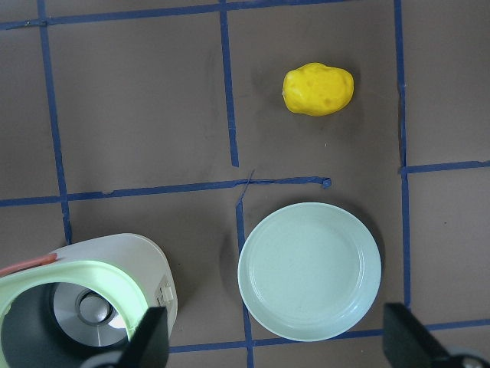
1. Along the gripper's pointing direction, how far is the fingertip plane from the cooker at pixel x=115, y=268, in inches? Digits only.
7.4
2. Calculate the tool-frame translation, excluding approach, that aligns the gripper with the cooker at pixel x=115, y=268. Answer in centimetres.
14.3 left, 4.3 down
